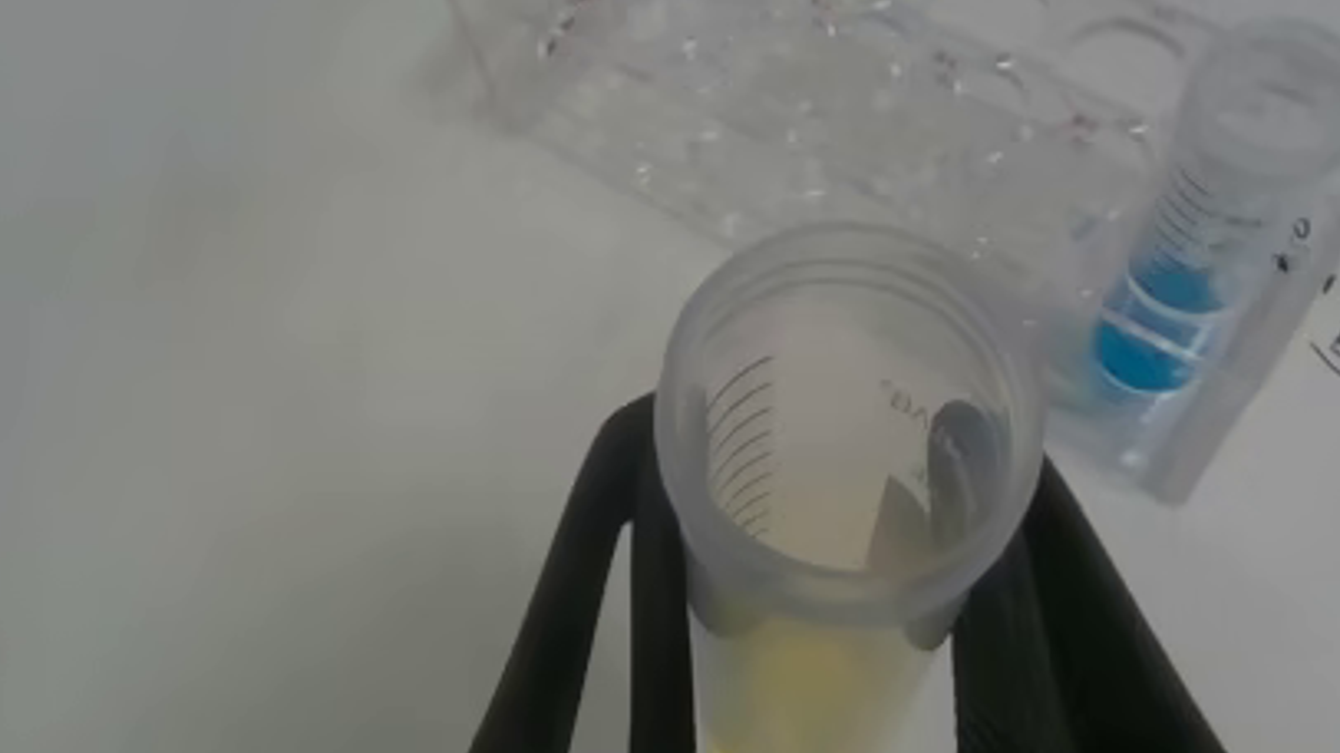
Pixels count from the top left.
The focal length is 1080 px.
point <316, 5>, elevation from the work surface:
0.0cm
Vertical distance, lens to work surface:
28.3cm
